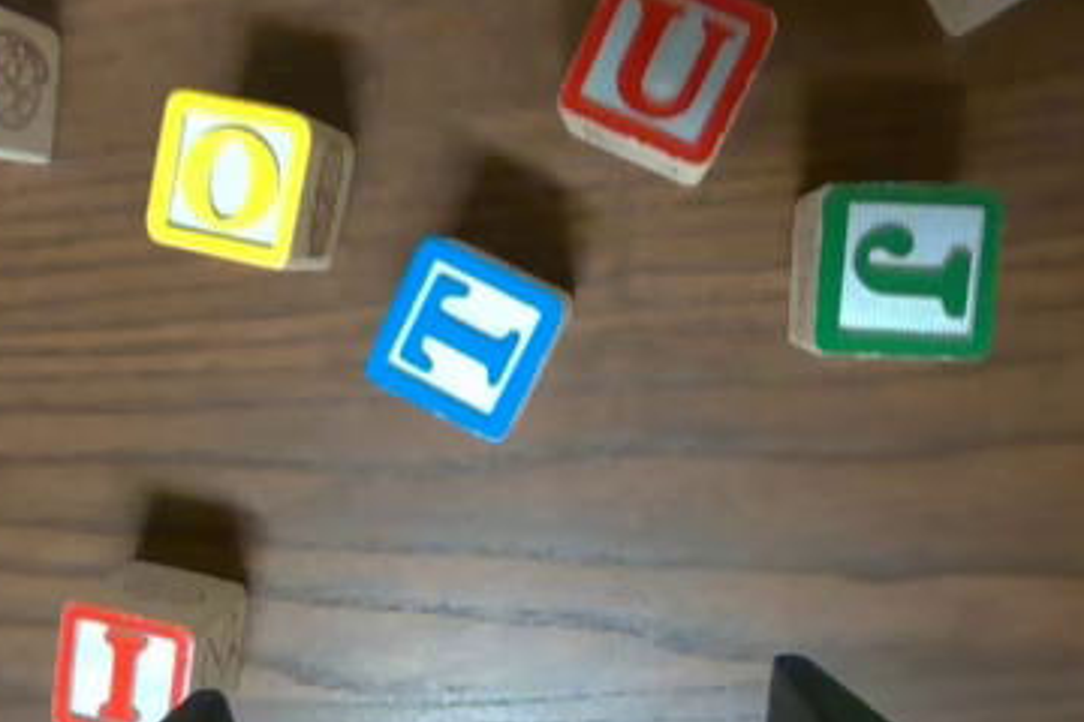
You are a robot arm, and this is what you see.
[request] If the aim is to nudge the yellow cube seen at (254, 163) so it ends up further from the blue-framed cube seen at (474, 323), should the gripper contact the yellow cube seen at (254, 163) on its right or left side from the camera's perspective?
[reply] right
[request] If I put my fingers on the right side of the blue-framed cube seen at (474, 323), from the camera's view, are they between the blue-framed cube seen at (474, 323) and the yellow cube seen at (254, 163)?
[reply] no
